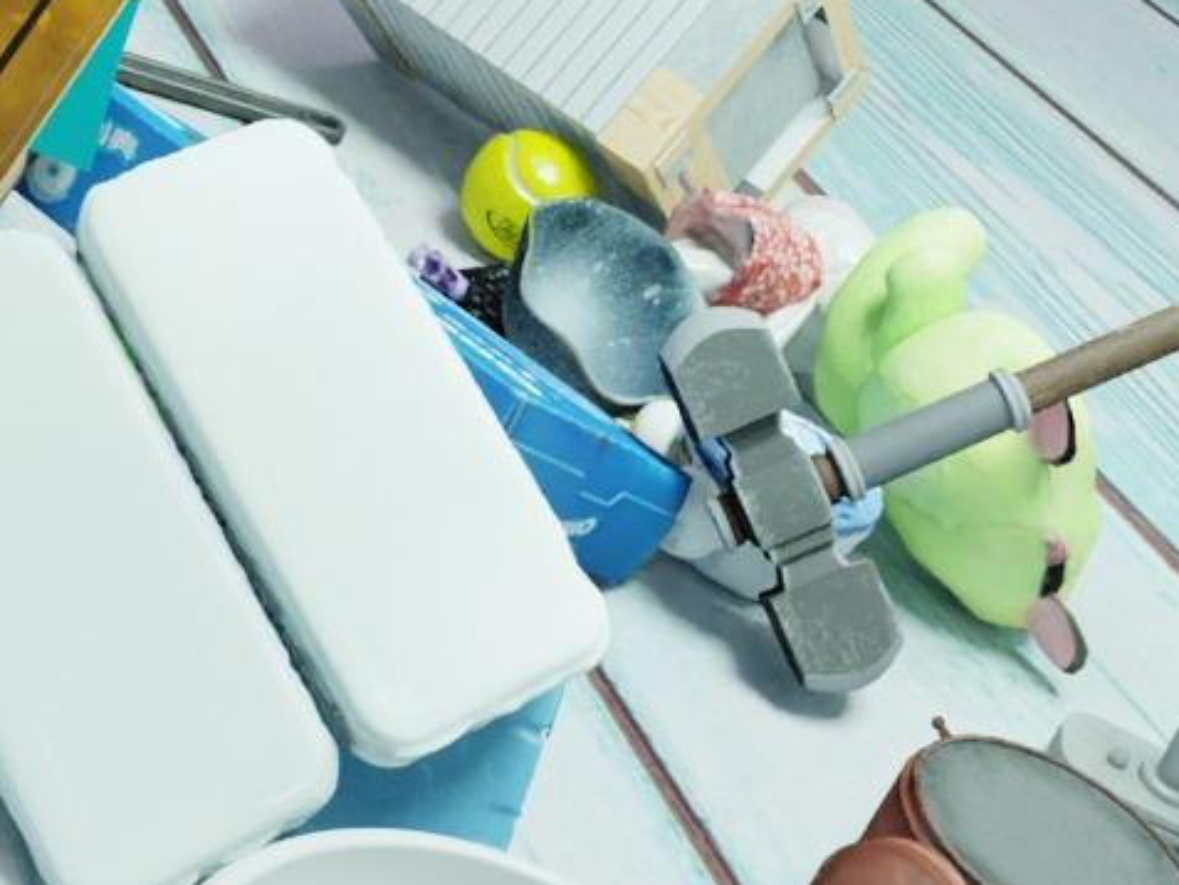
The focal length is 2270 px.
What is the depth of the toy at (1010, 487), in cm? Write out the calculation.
Edge pixels: (860, 257), (1084, 662)
True span ≈ 20.3 cm
Apparent span = √((1084 - 860)² + (662 - 257)²) = 463 px
Distance from the camera = focal length · true span / apparent span = 2270 · 20.3 / 463 = 99.5 cm
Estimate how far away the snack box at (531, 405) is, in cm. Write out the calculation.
Edge pixels: (37, 162), (644, 564)
True span ≈ 27.5 cm
Apparent span = √((644 - 37)² + (564 - 162)²) = 728 px
Distance from the camera = focal length · true span / apparent span = 2270 · 27.5 / 728 = 85.7 cm
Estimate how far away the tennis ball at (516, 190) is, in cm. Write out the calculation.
Edge pixels: (466, 225), (569, 146)
True span ≈ 6.4 cm
Apparent span = √((569 - 466)² + (225 - 146)²) = 130 px
Distance from the camera = focal length · true span / apparent span = 2270 · 6.4 / 130 = 111.8 cm
